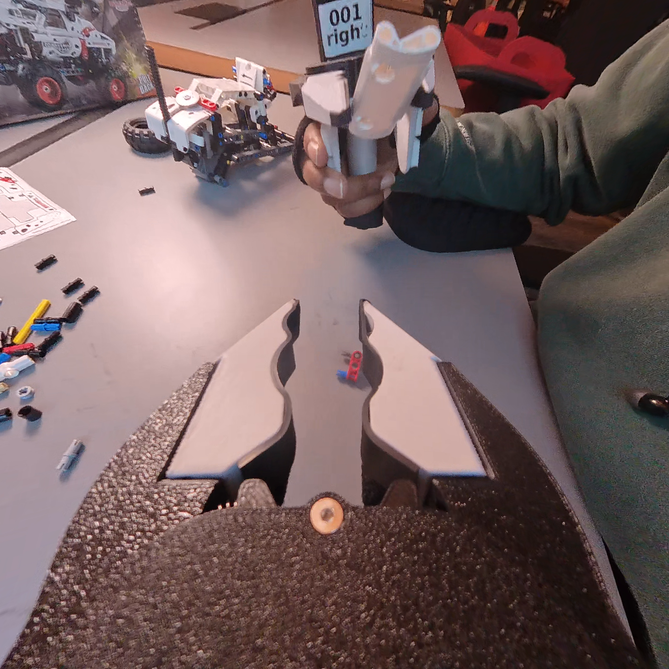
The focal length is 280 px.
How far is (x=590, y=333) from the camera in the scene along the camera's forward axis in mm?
204

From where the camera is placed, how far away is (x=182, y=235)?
0.289m

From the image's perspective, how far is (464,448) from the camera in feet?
0.225

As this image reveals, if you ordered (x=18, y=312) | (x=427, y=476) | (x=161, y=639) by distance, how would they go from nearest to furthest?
(x=161, y=639), (x=427, y=476), (x=18, y=312)

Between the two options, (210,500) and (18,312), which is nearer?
(210,500)

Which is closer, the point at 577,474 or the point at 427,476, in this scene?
the point at 427,476

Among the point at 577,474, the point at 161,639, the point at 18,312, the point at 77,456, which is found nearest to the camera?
the point at 161,639

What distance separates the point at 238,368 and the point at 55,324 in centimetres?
21.1

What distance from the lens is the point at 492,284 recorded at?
0.303 meters

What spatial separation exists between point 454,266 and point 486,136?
135mm

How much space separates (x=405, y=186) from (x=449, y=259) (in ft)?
0.317

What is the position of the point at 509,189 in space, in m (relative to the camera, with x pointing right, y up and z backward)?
(0.196, 0.163, -0.320)

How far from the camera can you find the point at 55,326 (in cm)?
20.9

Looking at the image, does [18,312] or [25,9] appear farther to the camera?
[25,9]

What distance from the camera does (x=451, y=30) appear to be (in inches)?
35.43

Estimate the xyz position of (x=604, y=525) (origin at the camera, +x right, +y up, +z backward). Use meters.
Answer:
(0.161, -0.114, -0.170)

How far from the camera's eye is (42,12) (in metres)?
0.340

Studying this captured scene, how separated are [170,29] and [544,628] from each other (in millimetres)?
950

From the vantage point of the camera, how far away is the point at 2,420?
0.558ft

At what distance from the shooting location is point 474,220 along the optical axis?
33.2 cm

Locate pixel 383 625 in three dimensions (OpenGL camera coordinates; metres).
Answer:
(0.007, -0.041, -0.040)

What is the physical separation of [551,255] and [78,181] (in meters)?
0.634

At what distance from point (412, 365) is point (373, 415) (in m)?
0.026
